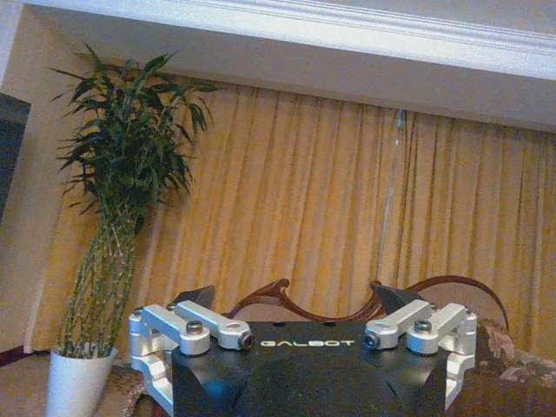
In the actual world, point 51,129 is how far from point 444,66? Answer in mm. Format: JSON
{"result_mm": 2655}
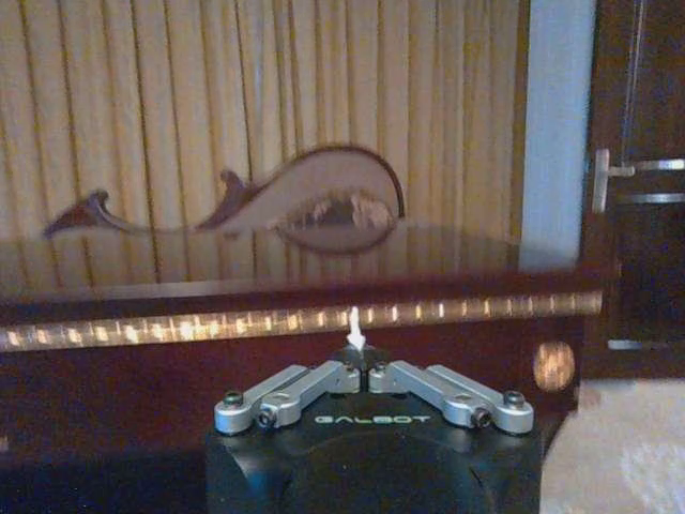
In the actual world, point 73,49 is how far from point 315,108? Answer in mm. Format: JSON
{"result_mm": 1287}
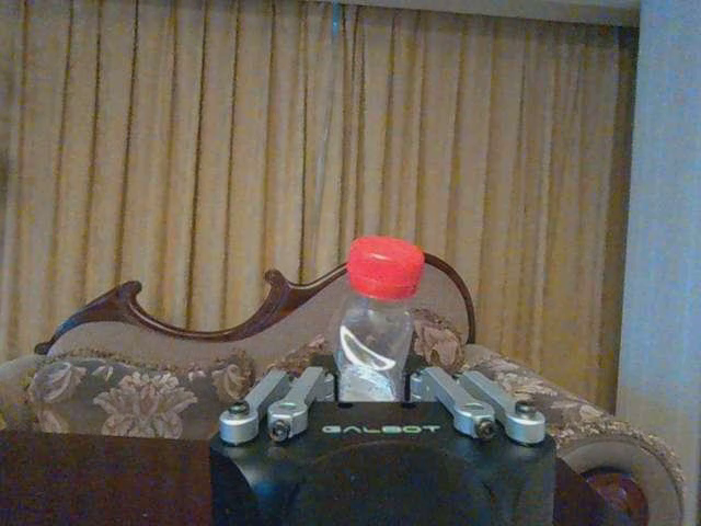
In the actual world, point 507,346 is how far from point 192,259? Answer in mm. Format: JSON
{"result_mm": 1724}
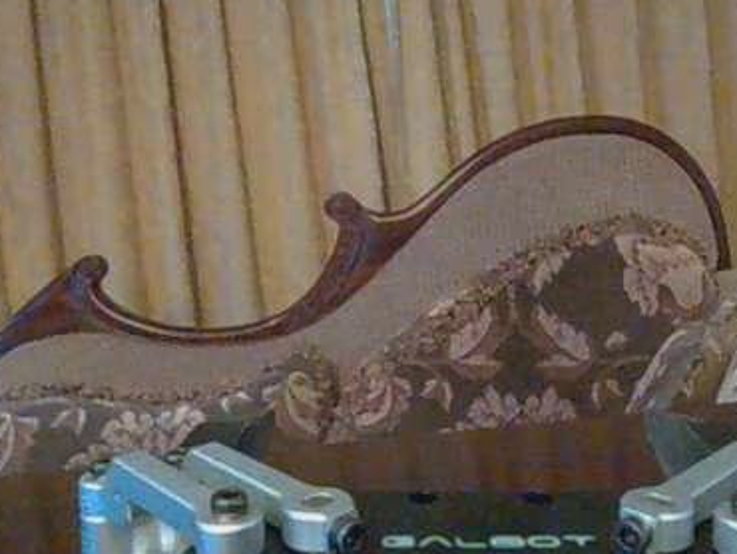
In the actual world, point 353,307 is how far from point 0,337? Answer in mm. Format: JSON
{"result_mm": 766}
